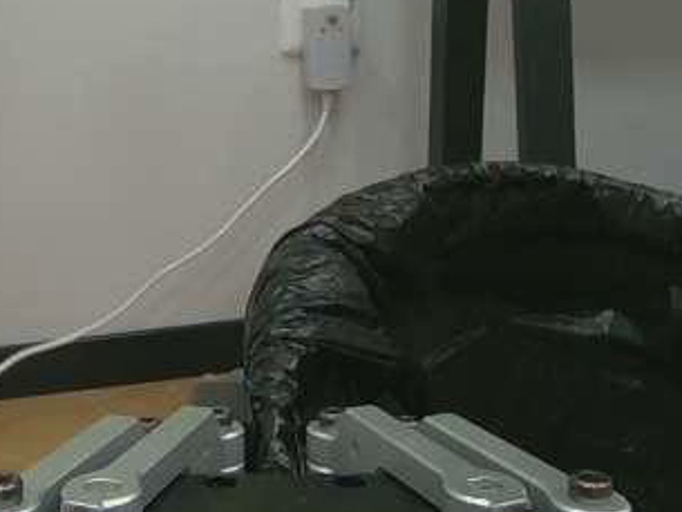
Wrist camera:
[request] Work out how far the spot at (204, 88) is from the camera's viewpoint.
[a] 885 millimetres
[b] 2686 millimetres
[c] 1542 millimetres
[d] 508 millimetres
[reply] [a] 885 millimetres
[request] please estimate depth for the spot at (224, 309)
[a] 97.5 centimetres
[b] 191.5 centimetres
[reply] [a] 97.5 centimetres
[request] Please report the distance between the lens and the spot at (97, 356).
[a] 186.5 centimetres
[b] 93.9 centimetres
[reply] [b] 93.9 centimetres
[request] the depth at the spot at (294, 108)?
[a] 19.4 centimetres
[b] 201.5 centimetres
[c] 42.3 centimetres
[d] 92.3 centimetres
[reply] [d] 92.3 centimetres
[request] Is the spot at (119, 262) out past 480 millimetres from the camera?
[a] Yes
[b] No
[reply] [a] Yes
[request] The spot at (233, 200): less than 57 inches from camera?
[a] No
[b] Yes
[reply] [b] Yes
